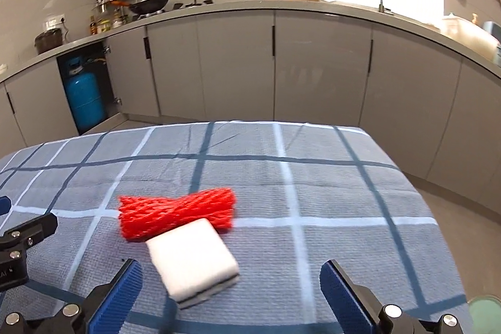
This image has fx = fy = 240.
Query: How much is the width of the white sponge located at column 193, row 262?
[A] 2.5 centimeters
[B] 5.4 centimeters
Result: B
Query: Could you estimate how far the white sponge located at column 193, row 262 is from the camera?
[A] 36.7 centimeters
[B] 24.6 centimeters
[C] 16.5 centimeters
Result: C
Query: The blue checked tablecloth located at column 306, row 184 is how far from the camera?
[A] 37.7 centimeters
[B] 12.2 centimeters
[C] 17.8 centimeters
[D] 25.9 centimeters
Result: D
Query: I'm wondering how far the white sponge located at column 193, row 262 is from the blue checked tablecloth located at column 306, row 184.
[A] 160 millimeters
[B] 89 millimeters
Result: A
